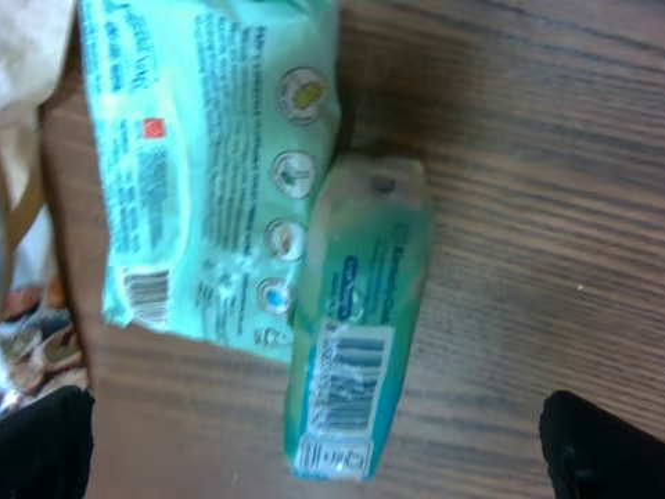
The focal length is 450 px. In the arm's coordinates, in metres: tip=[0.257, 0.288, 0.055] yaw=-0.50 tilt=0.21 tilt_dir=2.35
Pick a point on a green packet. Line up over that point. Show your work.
Green packet: pixel (369, 244)
Spot straight below the gripper: (333, 389)
Offset right in the image ≈ 0.007 m
Offset up in the image ≈ 0.036 m
Image right, in the arm's axes = (cos(yaw), sin(yaw)) = (cos(-0.50), sin(-0.50)) = (0.878, -0.479)
Image up, in the arm's axes = (-sin(yaw), cos(yaw)) = (0.479, 0.878)
Move = offset right × image right + offset up × image up = 0.007 × (0.878, -0.479) + 0.036 × (0.479, 0.878) = (0.023, 0.028) m
Goal = tip + move = (0.257, 0.288) + (0.023, 0.028) = (0.280, 0.316) m
Length of the move = √(0.023² + 0.028²) = 0.036 m
Already lined up (within 0.02 m)? 0.036 ≥ 0.02, so no
